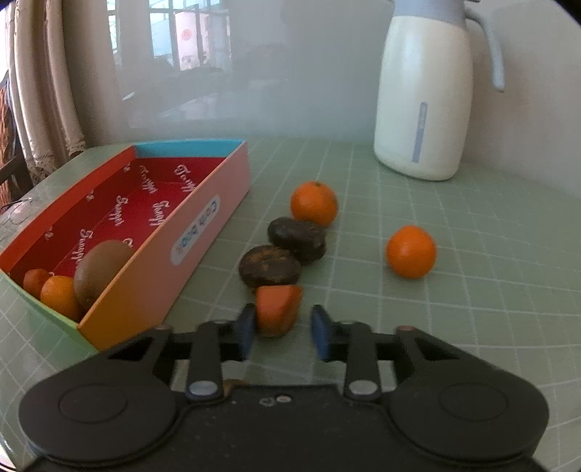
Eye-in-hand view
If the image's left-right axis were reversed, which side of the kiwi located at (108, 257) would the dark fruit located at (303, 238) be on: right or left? left
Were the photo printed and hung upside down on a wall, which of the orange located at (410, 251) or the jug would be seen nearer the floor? the jug
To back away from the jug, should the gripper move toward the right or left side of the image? left
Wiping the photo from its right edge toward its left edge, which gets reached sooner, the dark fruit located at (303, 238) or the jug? the jug
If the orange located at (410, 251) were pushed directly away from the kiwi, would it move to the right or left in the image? right
